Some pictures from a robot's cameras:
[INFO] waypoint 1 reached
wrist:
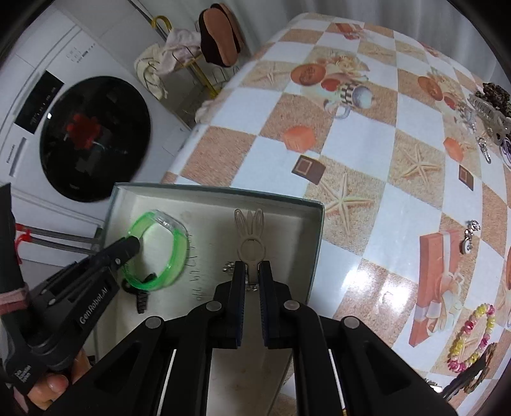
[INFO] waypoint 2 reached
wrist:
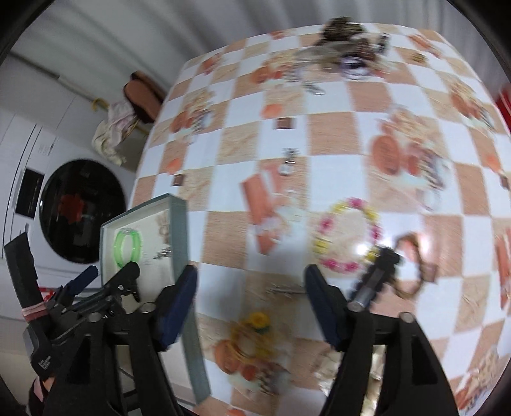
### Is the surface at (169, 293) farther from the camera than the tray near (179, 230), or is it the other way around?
the tray near (179, 230)

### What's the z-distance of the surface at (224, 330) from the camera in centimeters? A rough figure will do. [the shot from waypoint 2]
21 centimetres

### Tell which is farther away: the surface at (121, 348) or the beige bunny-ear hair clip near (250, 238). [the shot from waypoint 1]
the beige bunny-ear hair clip near (250, 238)

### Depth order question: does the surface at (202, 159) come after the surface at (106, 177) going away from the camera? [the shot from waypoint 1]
nope

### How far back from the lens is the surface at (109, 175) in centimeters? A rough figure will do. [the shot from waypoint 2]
79 centimetres

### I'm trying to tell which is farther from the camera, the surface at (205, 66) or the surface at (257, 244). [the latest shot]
the surface at (205, 66)

